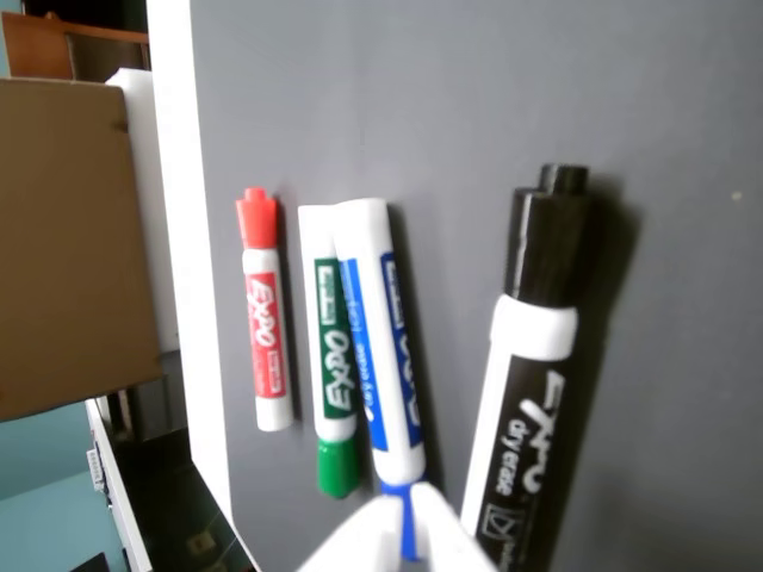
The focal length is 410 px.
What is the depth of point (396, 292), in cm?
13.6
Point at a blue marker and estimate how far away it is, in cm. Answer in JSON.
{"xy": [384, 344], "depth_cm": 13.4}
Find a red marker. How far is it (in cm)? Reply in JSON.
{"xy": [265, 322], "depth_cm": 21.1}
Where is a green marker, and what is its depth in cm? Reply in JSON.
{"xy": [328, 370], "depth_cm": 16.3}
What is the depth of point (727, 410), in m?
0.076
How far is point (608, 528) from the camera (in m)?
0.099
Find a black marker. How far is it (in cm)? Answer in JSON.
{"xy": [533, 381], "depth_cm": 9.0}
